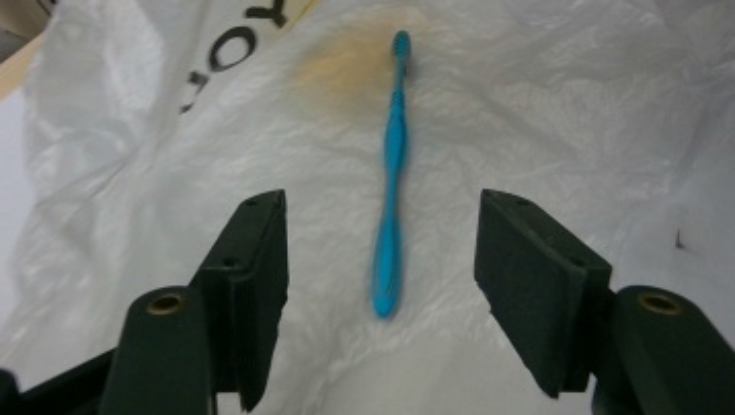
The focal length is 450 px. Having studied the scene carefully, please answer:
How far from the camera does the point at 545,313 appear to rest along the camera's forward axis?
0.081 meters

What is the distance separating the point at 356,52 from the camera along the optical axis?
0.308 meters

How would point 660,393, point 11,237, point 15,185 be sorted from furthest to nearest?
point 15,185
point 11,237
point 660,393

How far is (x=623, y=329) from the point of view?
68 mm

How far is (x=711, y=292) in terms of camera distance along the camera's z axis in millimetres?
194

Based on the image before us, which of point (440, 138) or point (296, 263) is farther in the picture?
point (440, 138)

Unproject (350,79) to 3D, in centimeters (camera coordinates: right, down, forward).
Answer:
(-1.2, -8.6, 29.5)

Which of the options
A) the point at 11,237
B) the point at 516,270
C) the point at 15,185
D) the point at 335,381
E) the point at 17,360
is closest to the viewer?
the point at 516,270

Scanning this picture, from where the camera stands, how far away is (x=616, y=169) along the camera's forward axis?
23.1 cm

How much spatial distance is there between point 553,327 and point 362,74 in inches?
9.63

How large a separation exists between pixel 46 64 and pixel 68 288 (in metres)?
0.121

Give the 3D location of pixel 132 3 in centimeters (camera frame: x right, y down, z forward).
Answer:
(-14.2, -12.4, 25.8)

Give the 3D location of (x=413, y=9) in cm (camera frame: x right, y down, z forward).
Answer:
(3.4, -14.6, 32.5)

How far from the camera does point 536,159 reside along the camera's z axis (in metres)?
0.241

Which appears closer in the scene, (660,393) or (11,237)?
(660,393)

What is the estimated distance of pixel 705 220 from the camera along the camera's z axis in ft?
0.694

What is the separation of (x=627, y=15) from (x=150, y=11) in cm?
29.8

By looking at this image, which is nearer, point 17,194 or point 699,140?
point 699,140

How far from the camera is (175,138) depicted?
0.287 metres

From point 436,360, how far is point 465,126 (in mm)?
133

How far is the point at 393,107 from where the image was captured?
0.269m

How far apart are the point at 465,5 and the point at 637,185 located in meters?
0.176

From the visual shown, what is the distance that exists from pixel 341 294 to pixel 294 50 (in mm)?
192
